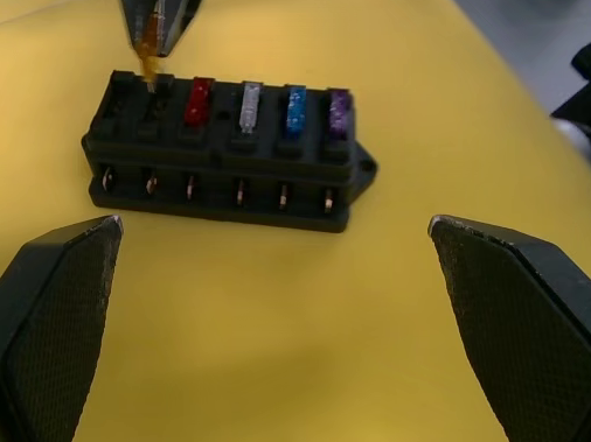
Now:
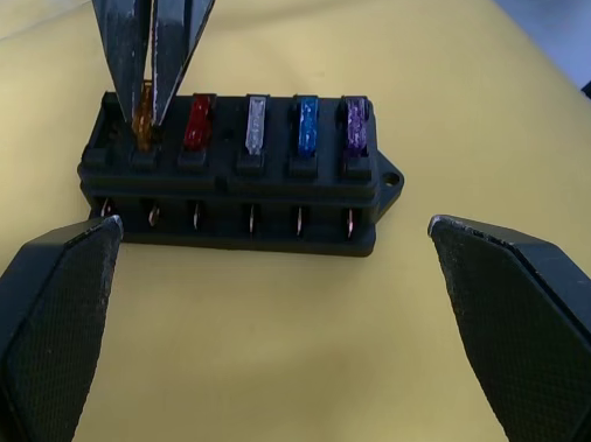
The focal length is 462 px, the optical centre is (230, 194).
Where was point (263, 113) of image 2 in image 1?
[257, 97]
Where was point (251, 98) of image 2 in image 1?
[247, 84]
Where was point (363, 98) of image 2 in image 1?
[346, 91]
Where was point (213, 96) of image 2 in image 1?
[212, 80]
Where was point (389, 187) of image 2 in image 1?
[365, 173]
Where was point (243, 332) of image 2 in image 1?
[227, 294]
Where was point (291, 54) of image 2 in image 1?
[283, 51]
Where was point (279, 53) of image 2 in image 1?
[273, 49]
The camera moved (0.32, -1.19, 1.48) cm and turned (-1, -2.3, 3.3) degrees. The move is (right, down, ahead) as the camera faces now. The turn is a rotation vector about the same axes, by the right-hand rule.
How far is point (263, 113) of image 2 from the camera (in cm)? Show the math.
Match in image 1: (257, 97)
Lens distortion: small
Corrected for the turn = (257, 97) rotated by (1, 2.3, -3.3) degrees = (270, 86)
Parallax in y = 86 - 113 = -27 px
Pixels from centre = 86 - 194 = -108 px
Depth = (focal length × move down - pixels from centre × move ahead) / parallax = (462 × (-1.19) - (-108) × 1.48) / (-27) = (-549.78 - (-159.84)) / (-27) = -389.94 / (-27) = 14.4 cm
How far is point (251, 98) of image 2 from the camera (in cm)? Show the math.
Match in image 1: (247, 84)
Lens distortion: small
Corrected for the turn = (247, 84) rotated by (1, 2.3, -3.3) degrees = (259, 74)
Parallax in y = 74 - 98 = -24 px
Pixels from centre = 74 - 194 = -120 px
Depth = (focal length × move down - pixels from centre × move ahead) / parallax = (462 × (-1.19) - (-120) × 1.48) / (-24) = (-549.78 - (-177.6)) / (-24) = -372.18 / (-24) = 15.5 cm
